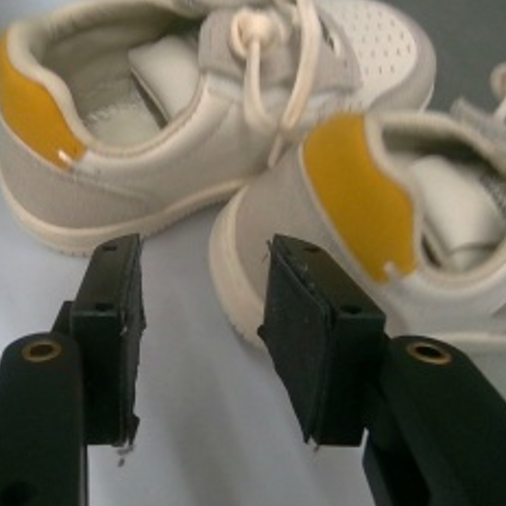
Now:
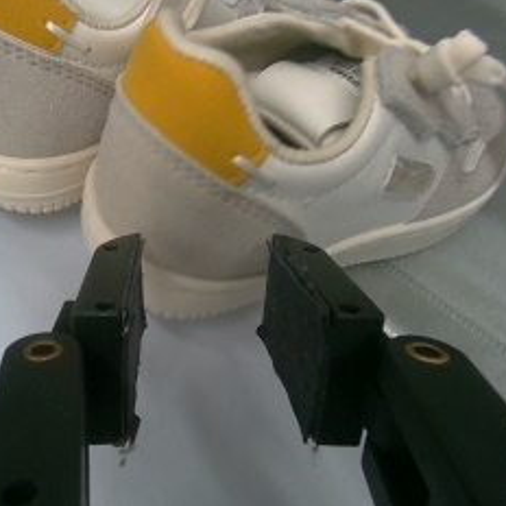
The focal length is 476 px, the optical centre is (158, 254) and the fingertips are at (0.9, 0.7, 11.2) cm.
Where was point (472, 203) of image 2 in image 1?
out of view
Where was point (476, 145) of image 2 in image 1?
out of view
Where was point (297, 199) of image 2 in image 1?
[420, 306]
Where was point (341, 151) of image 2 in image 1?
[473, 280]
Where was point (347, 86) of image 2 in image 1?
[491, 205]
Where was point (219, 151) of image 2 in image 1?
[376, 255]
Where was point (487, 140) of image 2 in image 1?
out of view
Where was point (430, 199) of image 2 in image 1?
out of view
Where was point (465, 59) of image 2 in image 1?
out of view
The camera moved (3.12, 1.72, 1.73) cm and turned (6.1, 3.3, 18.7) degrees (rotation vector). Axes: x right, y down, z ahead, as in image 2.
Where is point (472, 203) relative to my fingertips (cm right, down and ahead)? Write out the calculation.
In image 1: out of view, so can't triangulate
Estimated depth ~ 15.4 cm
Right of the camera = (x - centre x) * depth / focal length = (472 - 158) * 15.4 / 476 = 10.2 cm
Down from the camera = (y - centre y) * depth / focal length = (203 - 254) * 15.4 / 476 = -1.6 cm
Offset = (right, down, depth) - fingertips = (10.2, -1.6, 15.4) - (0.9, 0.7, 11.2) = (9.3, -2.3, 4.2) cm
Would the fingertips close on that exact spot? no
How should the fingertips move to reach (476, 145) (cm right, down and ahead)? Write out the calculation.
In image 1: out of view, so can't triangulate
Estimated depth ~ 14.3 cm
Right of the camera = (x - centre x) * depth / focal length = (476 - 158) * 14.3 / 476 = 9.6 cm
Down from the camera = (y - centre y) * depth / focal length = (145 - 254) * 14.3 / 476 = -3.3 cm
Offset = (right, down, depth) - fingertips = (9.6, -3.3, 14.3) - (0.9, 0.7, 11.2) = (8.7, -4.0, 3.1) cm
Would the fingertips close on that exact spot? no
